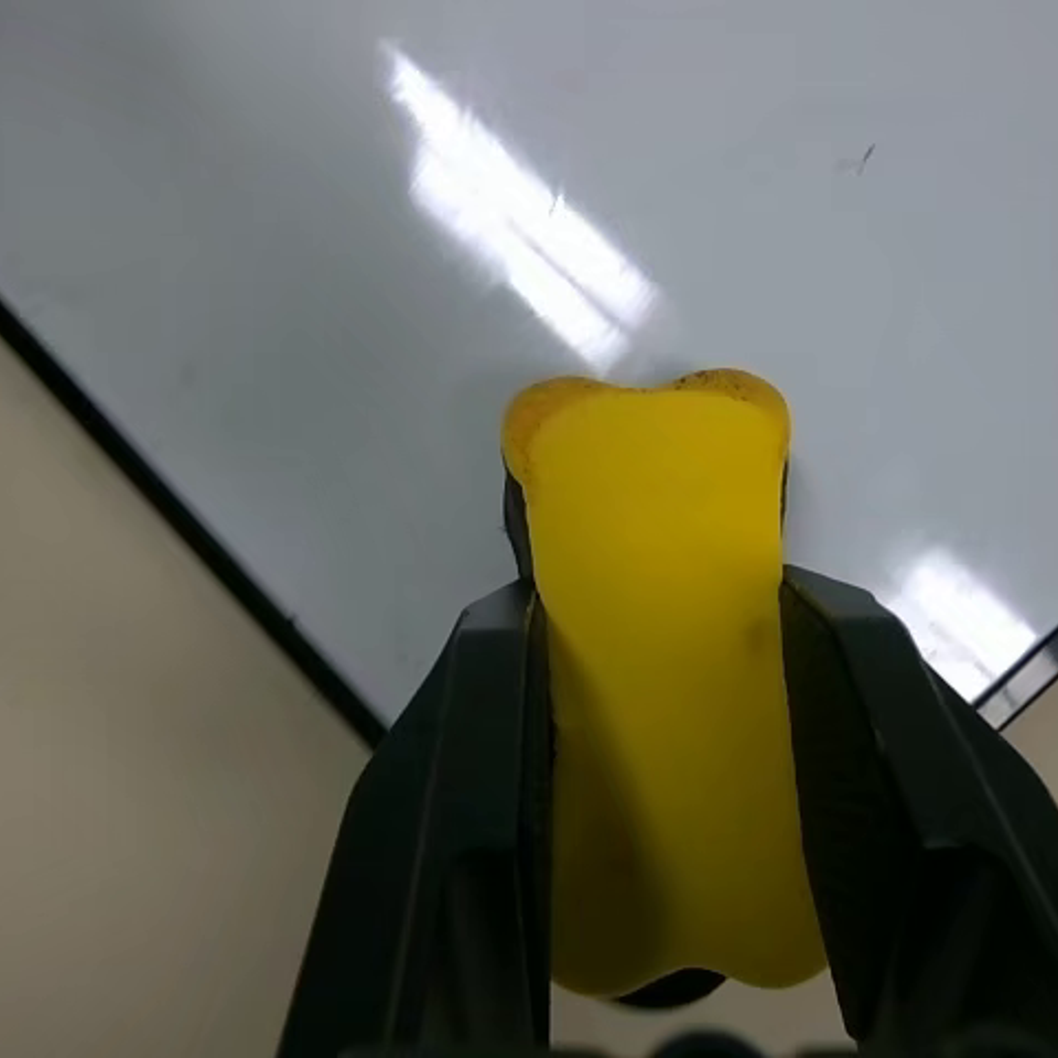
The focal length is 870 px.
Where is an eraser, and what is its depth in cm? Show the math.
Pixel: (662, 664)
Endpoints: (643, 389), (682, 970)
Span in pixels = √((682 - 643)² + (970 - 389)²) = 582 px
Actual span ≈ 6.1 cm
Depth = focal length × actual span / span in pixels = 870 × 6.1 / 582 = 9.1 cm
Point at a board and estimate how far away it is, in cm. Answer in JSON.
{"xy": [761, 199], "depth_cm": 12.4}
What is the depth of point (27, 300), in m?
0.131
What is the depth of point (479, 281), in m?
0.126
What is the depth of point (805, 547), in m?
0.120
